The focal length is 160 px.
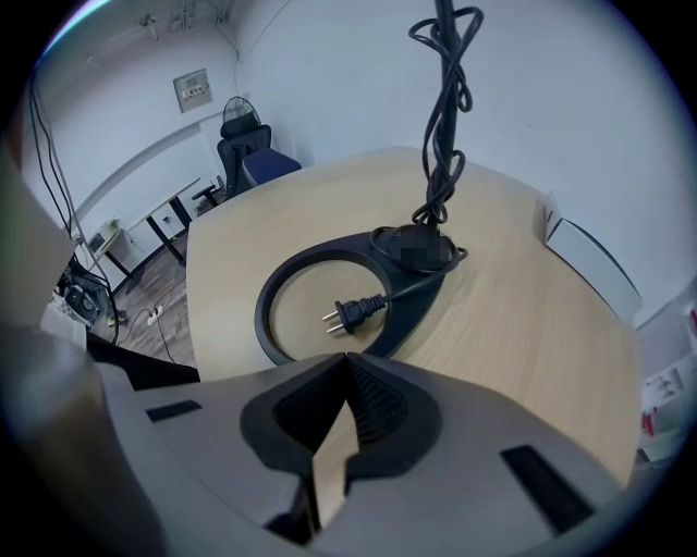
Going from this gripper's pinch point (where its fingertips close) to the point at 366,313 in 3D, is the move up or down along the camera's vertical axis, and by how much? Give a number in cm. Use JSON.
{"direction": "up", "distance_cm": 2.2}

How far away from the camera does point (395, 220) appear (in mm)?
248

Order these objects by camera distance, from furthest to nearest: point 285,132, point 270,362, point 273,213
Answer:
point 285,132, point 273,213, point 270,362

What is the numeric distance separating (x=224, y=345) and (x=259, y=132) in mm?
1566

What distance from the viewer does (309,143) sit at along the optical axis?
1.226m

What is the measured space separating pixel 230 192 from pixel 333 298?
147.7 centimetres

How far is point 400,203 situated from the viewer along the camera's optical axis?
0.930 feet

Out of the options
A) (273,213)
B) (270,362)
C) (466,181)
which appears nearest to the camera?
(270,362)

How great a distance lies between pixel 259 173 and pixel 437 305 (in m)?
0.991

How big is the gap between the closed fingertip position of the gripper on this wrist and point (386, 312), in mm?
59

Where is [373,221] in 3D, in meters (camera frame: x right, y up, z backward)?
(0.037, 0.085, -0.250)

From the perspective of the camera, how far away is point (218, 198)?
1.949 metres

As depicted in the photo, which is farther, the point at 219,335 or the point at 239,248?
the point at 239,248

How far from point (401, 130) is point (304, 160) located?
112.4 centimetres

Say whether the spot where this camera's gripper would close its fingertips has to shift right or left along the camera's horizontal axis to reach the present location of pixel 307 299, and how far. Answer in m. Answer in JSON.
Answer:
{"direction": "left", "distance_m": 0.035}

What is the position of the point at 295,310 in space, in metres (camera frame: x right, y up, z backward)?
(-0.053, -0.035, -0.157)

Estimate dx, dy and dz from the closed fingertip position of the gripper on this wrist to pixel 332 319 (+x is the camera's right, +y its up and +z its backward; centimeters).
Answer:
(-0.8, 1.3, -4.2)

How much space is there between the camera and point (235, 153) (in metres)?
0.938

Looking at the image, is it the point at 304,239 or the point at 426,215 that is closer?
the point at 426,215

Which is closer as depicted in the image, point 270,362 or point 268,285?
point 270,362

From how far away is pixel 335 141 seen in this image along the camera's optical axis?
1.033m

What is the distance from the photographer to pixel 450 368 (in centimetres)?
11.1

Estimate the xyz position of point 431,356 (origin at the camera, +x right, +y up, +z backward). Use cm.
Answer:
(6.8, -6.7, -12.0)

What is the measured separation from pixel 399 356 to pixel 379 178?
0.404m

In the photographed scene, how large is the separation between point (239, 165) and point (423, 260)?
4.895ft

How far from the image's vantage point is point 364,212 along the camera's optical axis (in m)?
0.269

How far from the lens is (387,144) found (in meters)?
0.790
